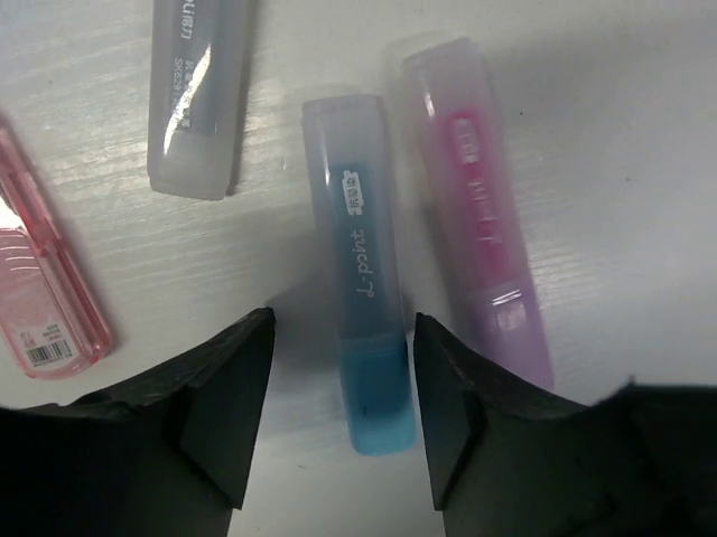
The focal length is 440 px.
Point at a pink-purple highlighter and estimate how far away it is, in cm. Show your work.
Location: (454, 114)
Edges: (443, 230), (515, 211)
Apparent span = √((515 - 443)² + (230 - 211)²) = 74 px
Actual span ≈ 2.4 cm
Depth = focal length × actual span / apparent span = 440 × 2.4 / 74 = 14.3 cm
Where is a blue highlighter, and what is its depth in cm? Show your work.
Location: (344, 128)
Edges: (339, 96), (389, 453)
Apparent span = √((389 - 339)² + (453 - 96)²) = 360 px
Actual span ≈ 11.7 cm
Depth = focal length × actual span / apparent span = 440 × 11.7 / 360 = 14.3 cm
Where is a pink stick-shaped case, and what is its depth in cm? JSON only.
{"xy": [56, 332], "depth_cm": 13.4}
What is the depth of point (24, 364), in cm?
13.6
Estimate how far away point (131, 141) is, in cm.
13.2
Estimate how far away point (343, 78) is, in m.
0.131
